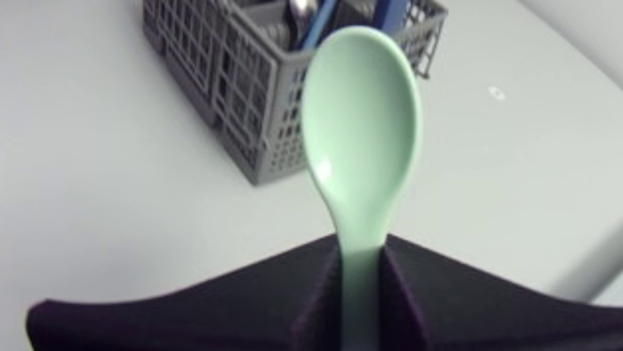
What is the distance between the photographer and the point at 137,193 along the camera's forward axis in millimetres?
292

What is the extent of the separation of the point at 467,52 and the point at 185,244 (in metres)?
0.39

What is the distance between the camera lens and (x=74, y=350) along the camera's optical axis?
43 mm

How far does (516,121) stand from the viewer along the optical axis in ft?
1.42

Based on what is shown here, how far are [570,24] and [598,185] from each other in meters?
0.34

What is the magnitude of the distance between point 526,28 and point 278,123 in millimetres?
494

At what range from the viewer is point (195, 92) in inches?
13.19

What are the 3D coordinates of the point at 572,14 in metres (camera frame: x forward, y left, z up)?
(0.589, -0.407, 0.247)

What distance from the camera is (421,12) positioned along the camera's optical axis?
0.31m

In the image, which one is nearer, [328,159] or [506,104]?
[328,159]

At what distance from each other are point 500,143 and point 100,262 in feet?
1.17

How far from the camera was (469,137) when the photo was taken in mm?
399

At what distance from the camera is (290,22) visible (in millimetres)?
282

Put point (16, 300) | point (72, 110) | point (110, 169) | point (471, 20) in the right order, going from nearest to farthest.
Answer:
point (16, 300) → point (110, 169) → point (72, 110) → point (471, 20)

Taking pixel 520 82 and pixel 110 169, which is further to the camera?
pixel 520 82

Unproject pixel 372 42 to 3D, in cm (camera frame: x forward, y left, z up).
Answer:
(9.7, -1.3, 3.0)

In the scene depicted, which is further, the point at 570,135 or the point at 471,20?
the point at 471,20

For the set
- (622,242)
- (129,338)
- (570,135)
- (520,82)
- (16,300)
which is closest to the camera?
(129,338)

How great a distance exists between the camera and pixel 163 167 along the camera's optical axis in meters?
0.31

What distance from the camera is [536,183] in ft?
1.25

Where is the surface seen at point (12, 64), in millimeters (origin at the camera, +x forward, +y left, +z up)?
(333, 273, 89)

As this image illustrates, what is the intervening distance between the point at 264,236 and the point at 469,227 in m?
0.16

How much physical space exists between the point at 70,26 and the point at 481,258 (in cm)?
42.0
